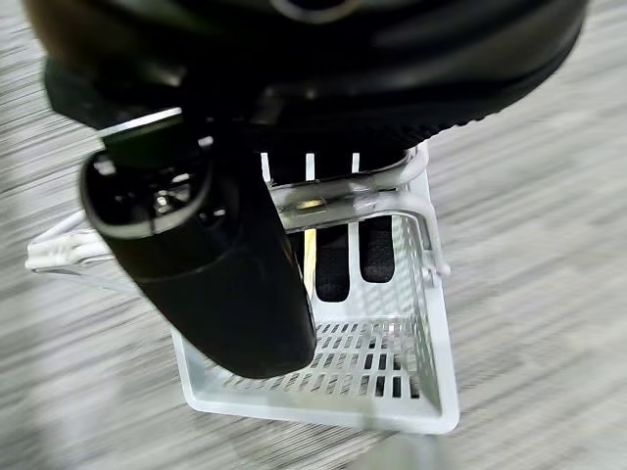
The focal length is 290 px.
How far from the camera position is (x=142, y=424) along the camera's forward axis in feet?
1.904

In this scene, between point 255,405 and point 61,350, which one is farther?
point 61,350

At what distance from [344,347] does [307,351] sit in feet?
1.021

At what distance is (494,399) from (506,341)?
11.7 cm

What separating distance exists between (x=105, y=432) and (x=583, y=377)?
0.945m

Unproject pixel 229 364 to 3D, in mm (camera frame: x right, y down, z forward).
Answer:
(-23, 34, 82)

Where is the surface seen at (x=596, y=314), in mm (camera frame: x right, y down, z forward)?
(590, 147, 608)

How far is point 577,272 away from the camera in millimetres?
638

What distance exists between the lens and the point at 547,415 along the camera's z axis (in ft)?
1.812

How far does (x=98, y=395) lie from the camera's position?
599 millimetres

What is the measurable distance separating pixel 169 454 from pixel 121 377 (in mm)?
182

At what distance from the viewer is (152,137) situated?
2.09 inches

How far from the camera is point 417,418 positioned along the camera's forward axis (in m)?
0.255

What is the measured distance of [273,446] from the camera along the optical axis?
559 millimetres

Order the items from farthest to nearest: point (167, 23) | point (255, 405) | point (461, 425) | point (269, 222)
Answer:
point (461, 425) > point (255, 405) > point (269, 222) > point (167, 23)

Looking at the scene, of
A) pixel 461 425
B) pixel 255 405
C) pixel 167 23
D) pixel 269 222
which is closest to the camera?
pixel 167 23

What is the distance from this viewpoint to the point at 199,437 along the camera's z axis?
0.570m

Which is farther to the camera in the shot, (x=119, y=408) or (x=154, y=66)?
(x=119, y=408)

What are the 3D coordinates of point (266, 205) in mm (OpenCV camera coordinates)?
(-11, -9, 68)

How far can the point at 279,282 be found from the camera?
0.074 m

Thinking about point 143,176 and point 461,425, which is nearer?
point 143,176

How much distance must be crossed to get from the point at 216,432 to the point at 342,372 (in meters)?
0.394

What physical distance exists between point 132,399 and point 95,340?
0.501ft
